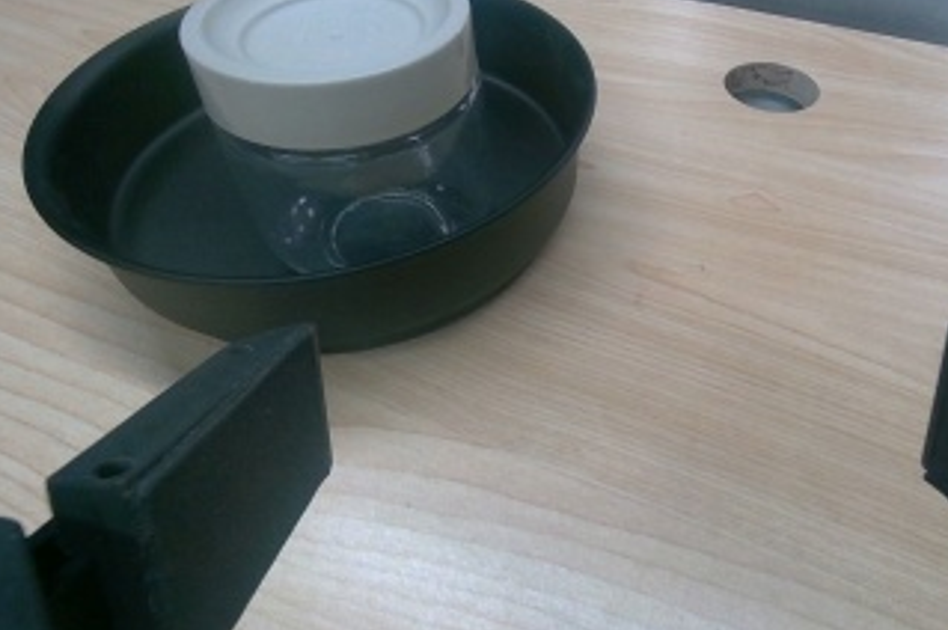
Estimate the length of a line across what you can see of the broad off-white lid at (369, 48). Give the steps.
Real span: about 7.1 cm
Opposite edges: (194, 73), (470, 35)
Apparent span = sqrt((470 - 194)^2 + (73 - 35)^2) = 279 px
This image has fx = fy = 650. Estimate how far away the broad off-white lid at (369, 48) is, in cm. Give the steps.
Depth = focal length * real span / apparent span = 650 * 7.1 / 279 = 16.5 cm
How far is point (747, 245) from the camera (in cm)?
26.3
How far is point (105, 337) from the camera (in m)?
0.230
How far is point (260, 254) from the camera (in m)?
0.250
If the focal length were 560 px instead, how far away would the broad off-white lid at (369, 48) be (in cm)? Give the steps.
Depth = focal length * real span / apparent span = 560 * 7.1 / 279 = 14.3 cm
